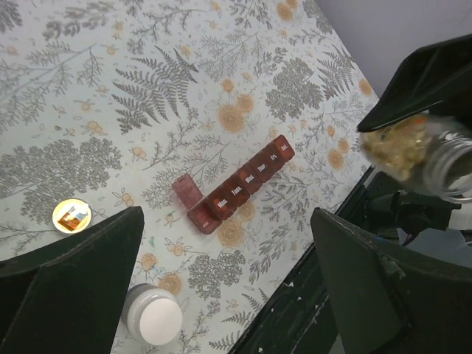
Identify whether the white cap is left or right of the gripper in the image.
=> Left
